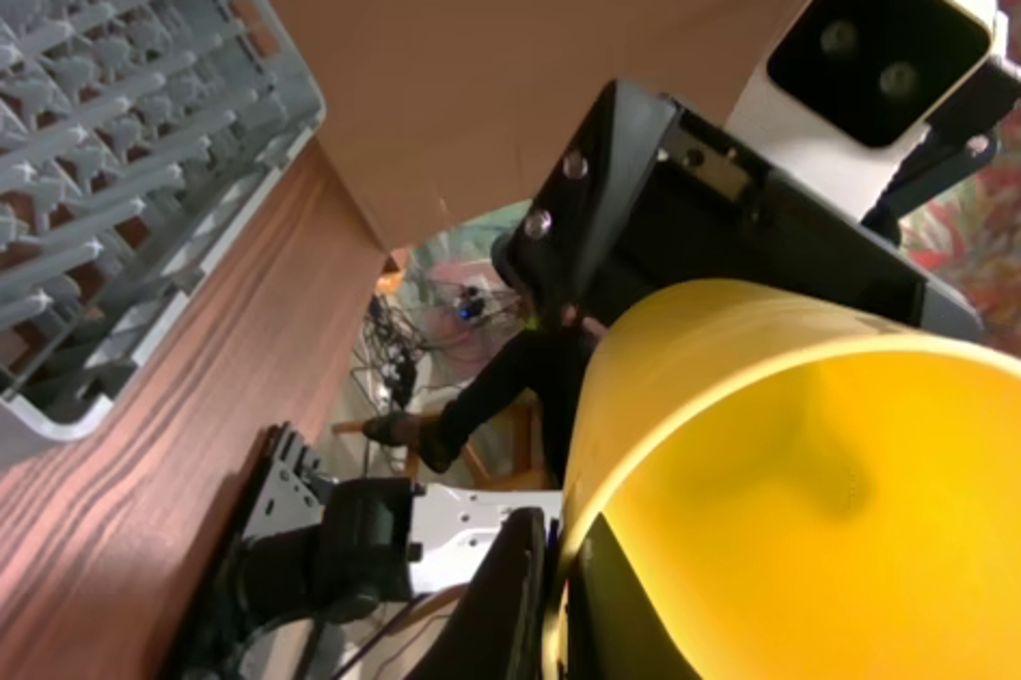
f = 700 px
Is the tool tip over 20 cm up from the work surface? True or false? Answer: True.
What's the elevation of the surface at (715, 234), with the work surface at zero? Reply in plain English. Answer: The surface at (715, 234) is 41.6 cm above the work surface.
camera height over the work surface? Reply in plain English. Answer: The lens's height over the work surface is 41.2 cm.
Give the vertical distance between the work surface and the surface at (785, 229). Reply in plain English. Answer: Relative to the work surface, the height of the surface at (785, 229) is 43.5 cm.
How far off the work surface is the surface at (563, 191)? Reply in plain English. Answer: Measured up from the work surface, the surface at (563, 191) is at 38.1 cm.
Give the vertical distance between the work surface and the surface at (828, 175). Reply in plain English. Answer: The surface at (828, 175) is 45.2 cm above the work surface.
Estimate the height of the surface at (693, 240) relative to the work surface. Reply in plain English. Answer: The surface at (693, 240) is 41.0 cm above the work surface.
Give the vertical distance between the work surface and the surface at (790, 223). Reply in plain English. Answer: Measured up from the work surface, the surface at (790, 223) is at 43.6 cm.
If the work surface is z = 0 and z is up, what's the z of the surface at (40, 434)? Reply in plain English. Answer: Relative to the work surface, the height of the surface at (40, 434) is 10.0 cm.
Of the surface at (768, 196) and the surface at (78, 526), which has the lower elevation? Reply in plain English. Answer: Of the surface at (768, 196) and the surface at (78, 526), the surface at (78, 526) is lower.
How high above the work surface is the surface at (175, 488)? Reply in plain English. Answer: The surface at (175, 488) is 0.0 cm above the work surface.
